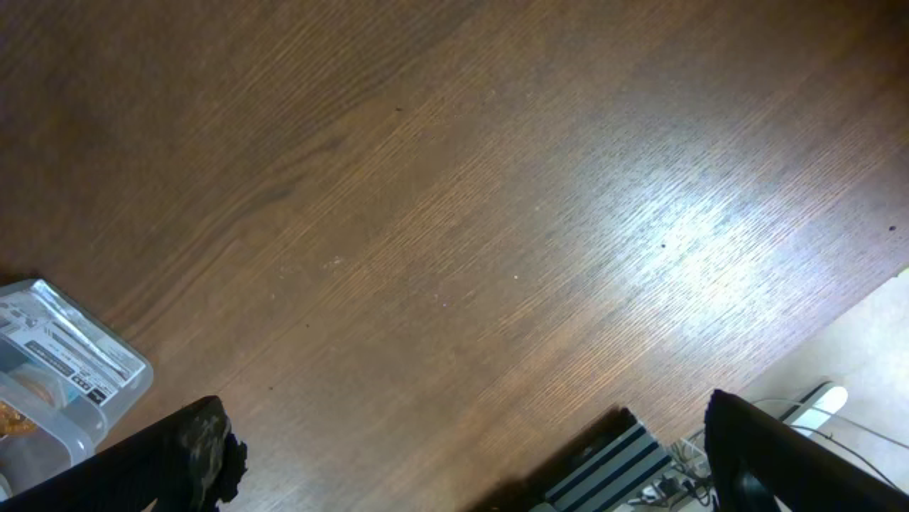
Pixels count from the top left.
The lateral move that lines the hand up with the container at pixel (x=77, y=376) is 24.0 centimeters left.
The end-effector-frame vertical offset from the gripper line to the ribbed black strip at pixel (x=578, y=478) comes out to 26.8 centimeters down.
The lateral move that lines the hand up with the ribbed black strip at pixel (x=578, y=478) is 10.9 centimeters right.
